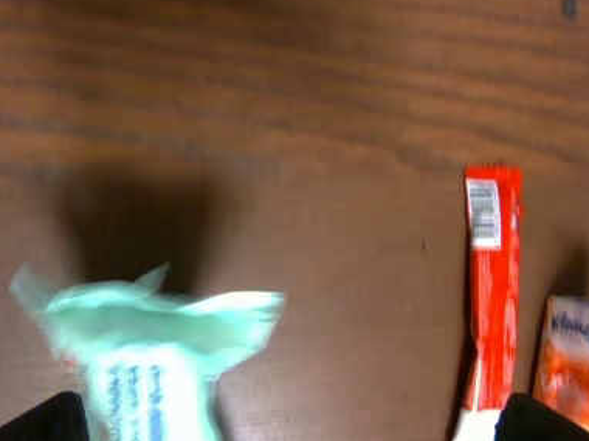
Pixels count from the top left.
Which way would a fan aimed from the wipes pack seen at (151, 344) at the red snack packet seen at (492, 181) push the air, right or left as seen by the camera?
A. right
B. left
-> A
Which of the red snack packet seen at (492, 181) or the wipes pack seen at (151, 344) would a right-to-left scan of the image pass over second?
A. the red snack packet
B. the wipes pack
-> B
